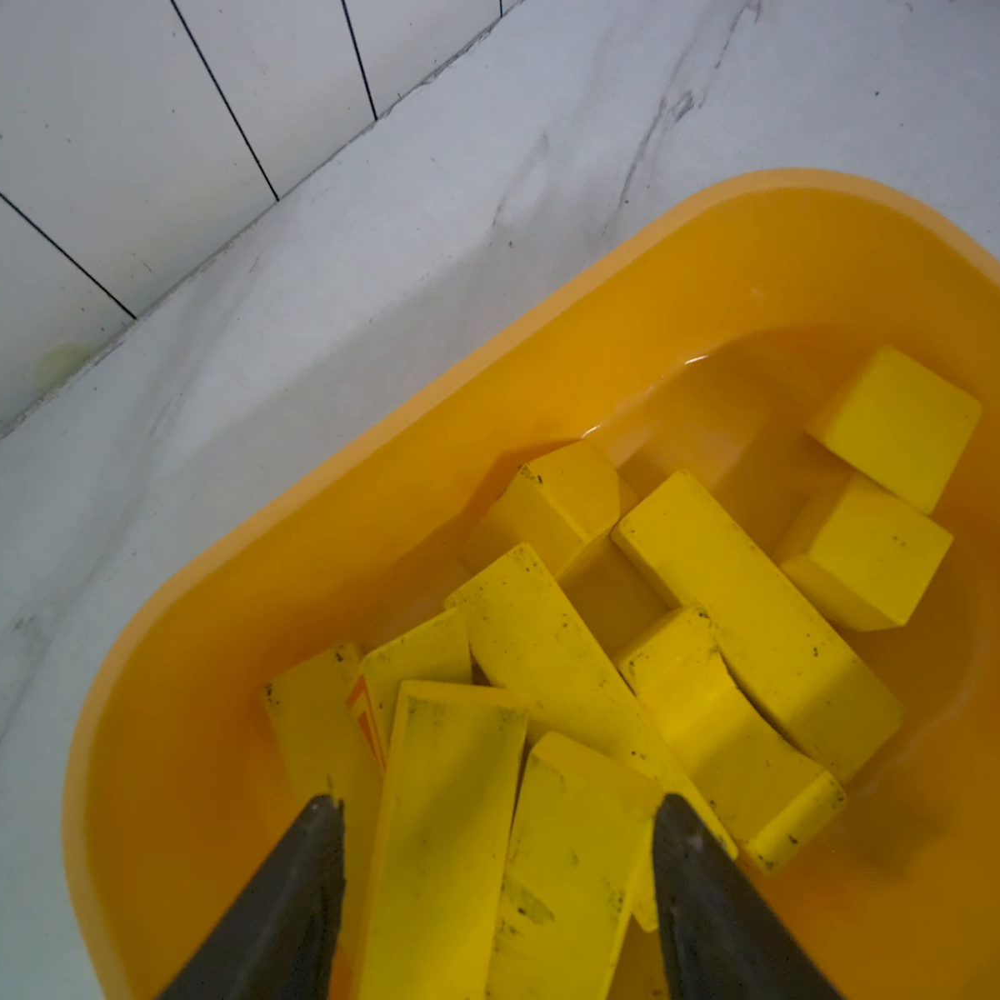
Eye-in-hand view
[INFO] the yellow bar at pixel (815, 689) width (centimeters): 2.8
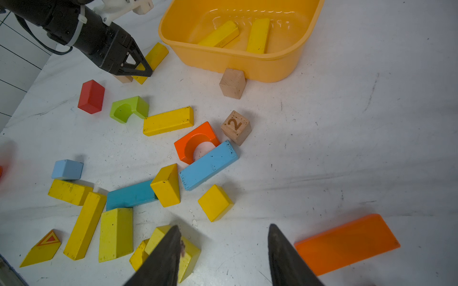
[INFO] the yellow cube at pixel (215, 203) width (centimeters): 3.3
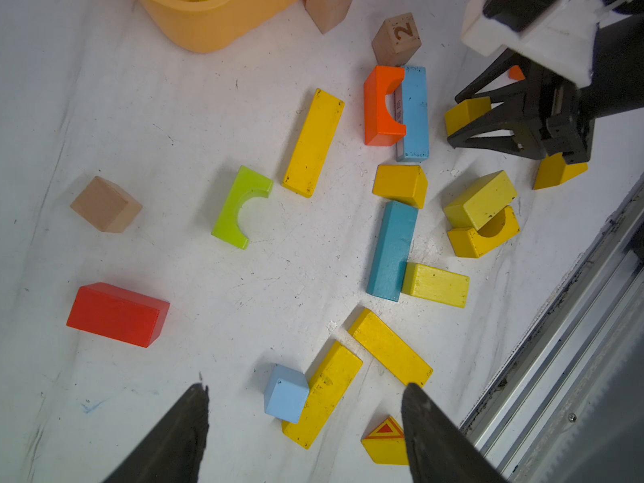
[INFO] the light-blue cube at pixel (286, 393) width (centimeters): 3.5
